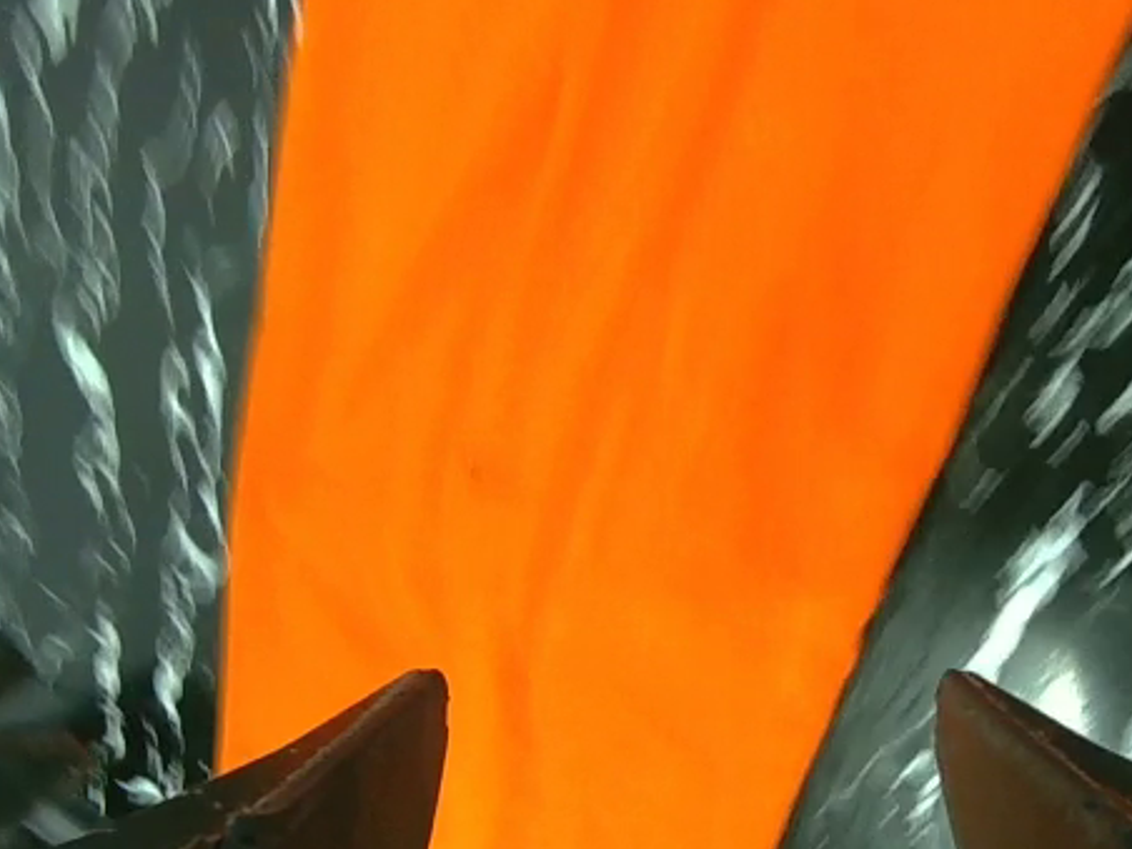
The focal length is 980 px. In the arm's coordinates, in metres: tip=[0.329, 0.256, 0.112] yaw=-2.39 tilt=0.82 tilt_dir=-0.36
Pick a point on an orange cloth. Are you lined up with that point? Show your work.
Orange cloth: pixel (652, 244)
Going straight down, the gripper lands at: (859, 598)
Offset right in the picture: about -0.050 m
Offset up in the picture: about 0.083 m
Picture right, in the arm's axes = (cos(yaw), sin(yaw)) = (cos(-2.39), sin(-2.39)) = (-0.731, -0.683)
Picture up, in the arm's axes = (-sin(yaw), cos(yaw)) = (0.683, -0.731)
Move = offset right * picture right + offset up * picture up = -0.050 * (-0.731, -0.683) + 0.083 * (0.683, -0.731) = (0.093, -0.027) m
New position = tip + move = (0.329, 0.256) + (0.093, -0.027) = (0.422, 0.229) m
Distance to move = sqrt(0.093^2 + (-0.027)^2) = 0.097 m
Lined up (within 0.02 m)? 0.097 >= 0.02, so no
